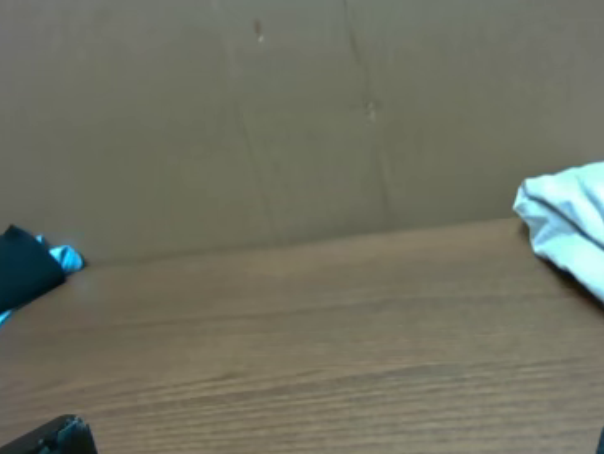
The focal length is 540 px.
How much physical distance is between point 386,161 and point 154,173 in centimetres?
29.6

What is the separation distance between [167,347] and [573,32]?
1.667 ft

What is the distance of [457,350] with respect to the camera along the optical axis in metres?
0.41

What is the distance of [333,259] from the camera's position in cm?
61.8

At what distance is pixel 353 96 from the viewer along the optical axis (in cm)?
60.6

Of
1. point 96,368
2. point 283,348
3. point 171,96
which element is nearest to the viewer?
point 283,348

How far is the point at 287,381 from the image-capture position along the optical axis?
0.43 metres

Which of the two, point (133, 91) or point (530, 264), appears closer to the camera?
point (530, 264)

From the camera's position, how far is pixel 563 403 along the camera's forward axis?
0.33 meters

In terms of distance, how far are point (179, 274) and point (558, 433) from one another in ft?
1.61

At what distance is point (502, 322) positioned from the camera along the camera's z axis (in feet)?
1.40

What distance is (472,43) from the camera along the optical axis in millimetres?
553

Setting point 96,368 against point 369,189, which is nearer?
point 96,368

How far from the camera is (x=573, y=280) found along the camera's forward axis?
0.45 meters

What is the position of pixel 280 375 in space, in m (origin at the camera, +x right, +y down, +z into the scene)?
(-0.017, 0.121, 0.437)

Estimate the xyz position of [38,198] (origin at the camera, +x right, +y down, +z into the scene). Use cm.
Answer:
(-35.8, -3.9, 76.5)

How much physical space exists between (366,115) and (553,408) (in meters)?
0.38

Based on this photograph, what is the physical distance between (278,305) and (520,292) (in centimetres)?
23.5

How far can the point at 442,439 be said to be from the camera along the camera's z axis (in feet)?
1.08

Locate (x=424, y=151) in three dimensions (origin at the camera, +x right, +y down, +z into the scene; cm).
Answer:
(14.1, -8.6, 61.0)

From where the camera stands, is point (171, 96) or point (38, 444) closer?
point (38, 444)

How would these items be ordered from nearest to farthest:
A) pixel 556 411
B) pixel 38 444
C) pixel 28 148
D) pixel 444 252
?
pixel 38 444
pixel 556 411
pixel 444 252
pixel 28 148

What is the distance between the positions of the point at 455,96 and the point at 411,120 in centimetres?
5.4
